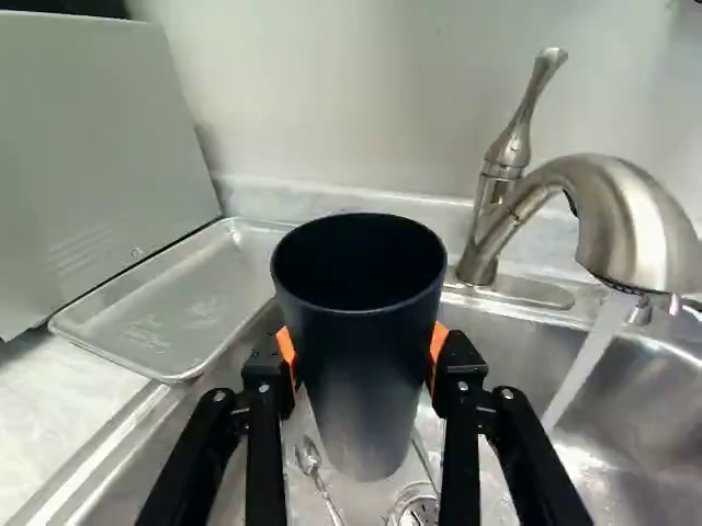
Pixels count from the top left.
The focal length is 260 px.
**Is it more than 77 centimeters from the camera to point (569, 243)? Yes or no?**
No

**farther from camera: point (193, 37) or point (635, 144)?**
Point (193, 37)

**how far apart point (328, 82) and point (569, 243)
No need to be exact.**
Roughly 43 centimeters

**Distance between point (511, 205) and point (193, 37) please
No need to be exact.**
Roughly 55 centimeters

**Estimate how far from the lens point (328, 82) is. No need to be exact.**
Roughly 39 centimeters

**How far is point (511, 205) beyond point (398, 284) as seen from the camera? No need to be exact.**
Roughly 8 centimeters

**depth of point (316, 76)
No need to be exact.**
Roughly 39 centimeters

